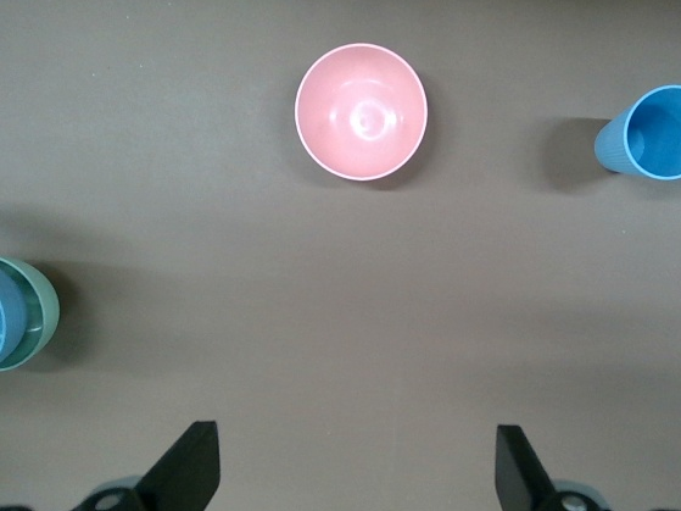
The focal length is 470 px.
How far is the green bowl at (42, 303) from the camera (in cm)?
53.5
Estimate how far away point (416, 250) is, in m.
0.549
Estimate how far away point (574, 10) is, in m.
0.508
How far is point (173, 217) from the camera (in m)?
0.556
